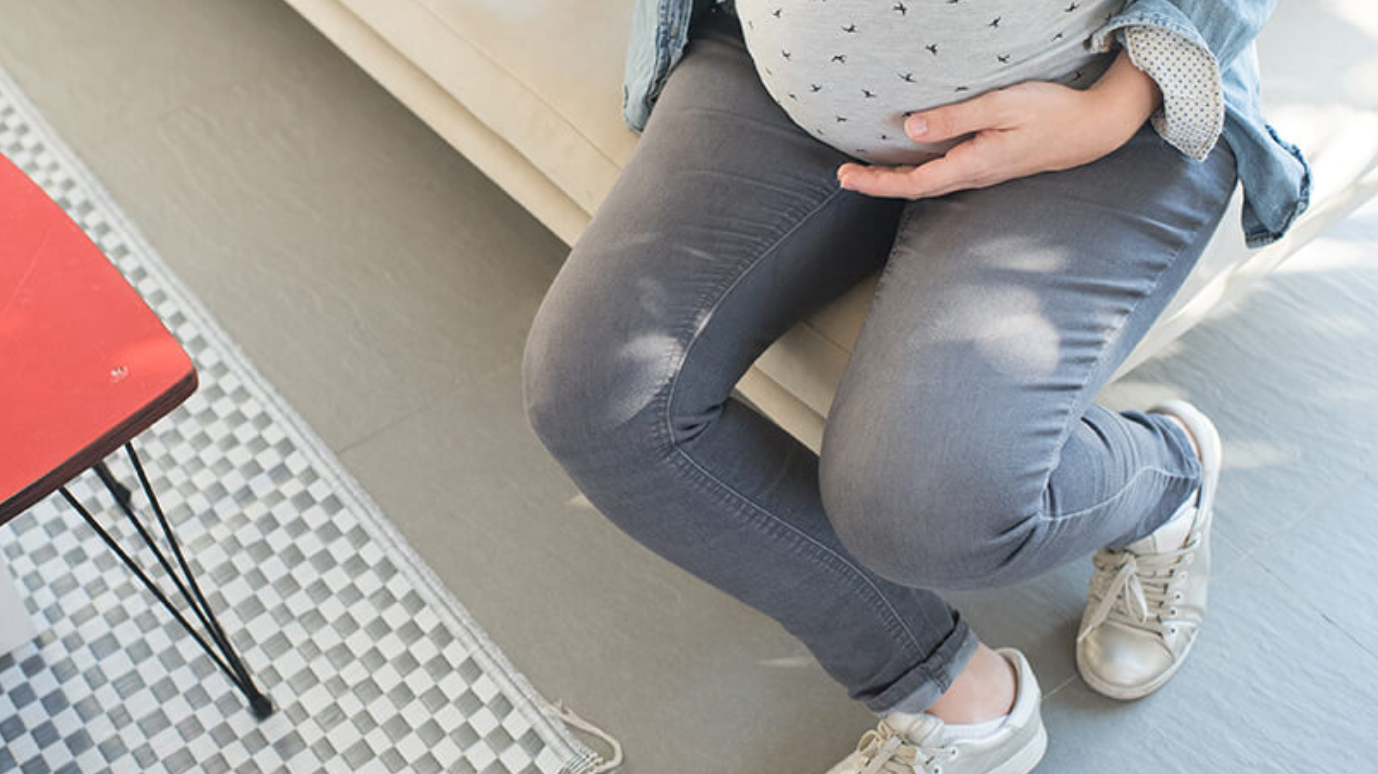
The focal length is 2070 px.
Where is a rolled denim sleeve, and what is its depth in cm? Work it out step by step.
Location: (1181, 88)
Endpoints: (1150, 24), (1212, 150)
Span in pixels = √((1212 − 1150)² + (150 − 24)²) = 140 px
True span ≈ 9.4 cm
Distance = focal length × true span / span in pixels = 2070 × 9.4 / 140 = 139.0 cm
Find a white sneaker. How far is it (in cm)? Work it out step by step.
Location: (1152, 586)
Endpoints: (1111, 695), (1210, 421)
Span in pixels = √((1210 − 1111)² + (695 − 421)²) = 291 px
True span ≈ 24.4 cm
Distance = focal length × true span / span in pixels = 2070 × 24.4 / 291 = 173.6 cm
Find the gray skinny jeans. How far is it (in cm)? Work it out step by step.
Location: (910, 392)
Endpoints: (534, 330), (1188, 443)
Span in pixels = √((1188 − 534)² + (443 − 330)²) = 664 px
True span ≈ 48.5 cm
Distance = focal length × true span / span in pixels = 2070 × 48.5 / 664 = 151.2 cm
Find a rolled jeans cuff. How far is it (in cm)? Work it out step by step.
Location: (929, 673)
Endpoints: (876, 713), (973, 632)
Span in pixels = √((973 − 876)² + (713 − 632)²) = 126 px
True span ≈ 9.8 cm
Distance = focal length × true span / span in pixels = 2070 × 9.8 / 126 = 161.0 cm
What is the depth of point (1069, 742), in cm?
171.7
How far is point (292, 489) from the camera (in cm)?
196.3
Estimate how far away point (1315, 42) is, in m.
1.73
